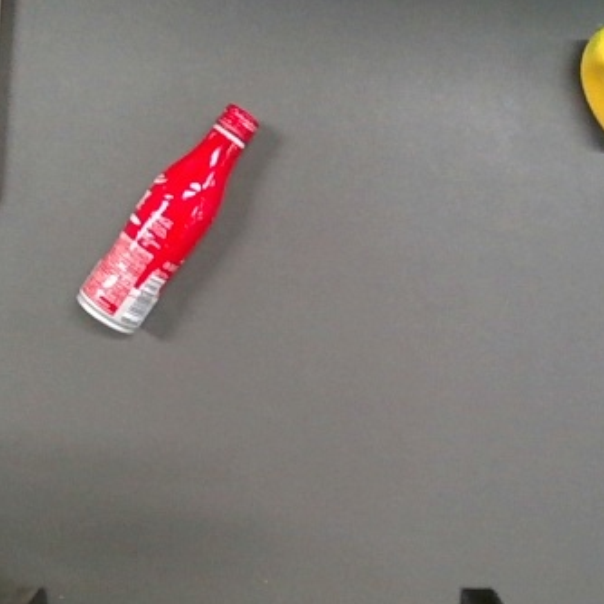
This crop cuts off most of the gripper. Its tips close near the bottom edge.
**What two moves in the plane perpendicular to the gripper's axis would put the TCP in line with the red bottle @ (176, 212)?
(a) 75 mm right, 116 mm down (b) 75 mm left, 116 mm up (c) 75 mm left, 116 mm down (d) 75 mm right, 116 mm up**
(b)

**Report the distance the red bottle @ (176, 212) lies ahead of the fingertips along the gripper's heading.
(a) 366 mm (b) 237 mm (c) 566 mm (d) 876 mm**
(a)

